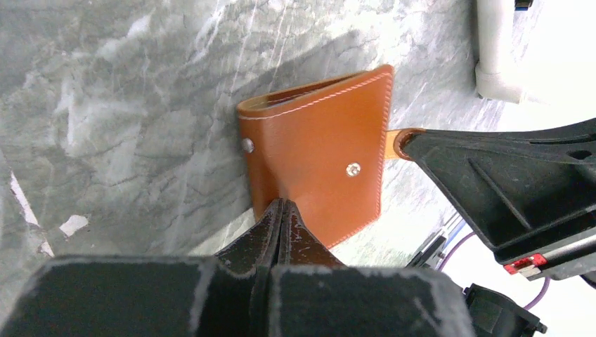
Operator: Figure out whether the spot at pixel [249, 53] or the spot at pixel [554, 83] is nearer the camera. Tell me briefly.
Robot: The spot at pixel [249, 53] is closer.
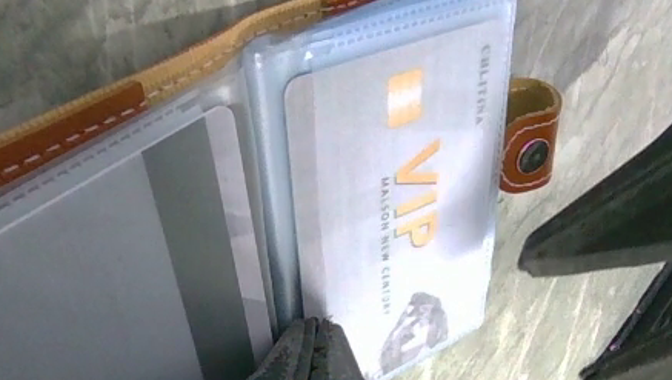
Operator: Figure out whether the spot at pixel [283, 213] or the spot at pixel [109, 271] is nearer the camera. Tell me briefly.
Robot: The spot at pixel [109, 271] is closer.
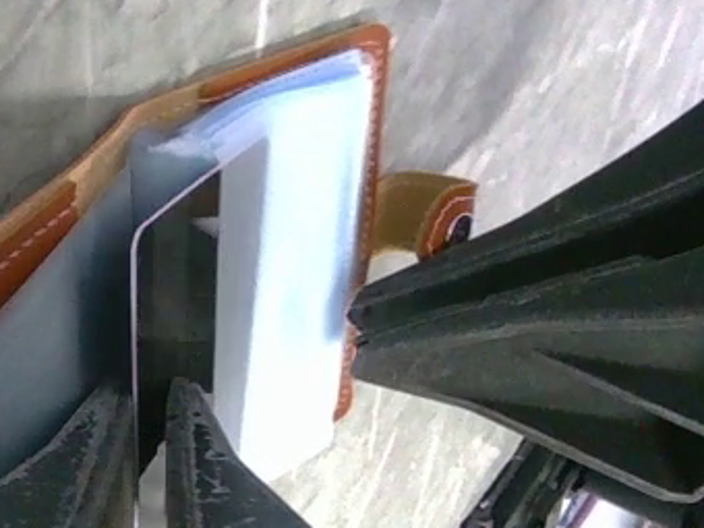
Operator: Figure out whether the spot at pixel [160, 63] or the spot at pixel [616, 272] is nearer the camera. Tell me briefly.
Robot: The spot at pixel [160, 63] is closer.
